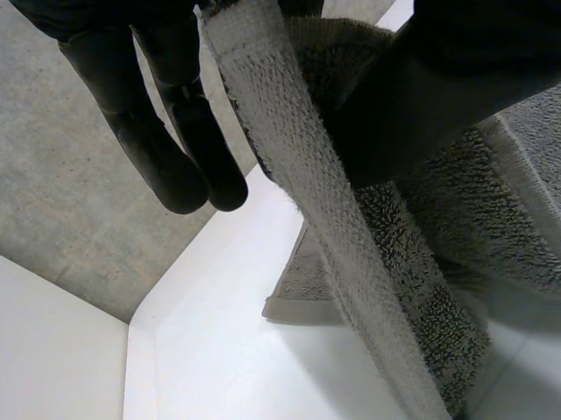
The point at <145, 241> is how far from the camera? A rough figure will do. 61 cm
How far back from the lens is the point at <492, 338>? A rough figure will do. 16 cm
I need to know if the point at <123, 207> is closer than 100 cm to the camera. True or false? True
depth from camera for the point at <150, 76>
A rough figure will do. 56 cm
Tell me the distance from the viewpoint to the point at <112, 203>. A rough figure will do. 58 cm
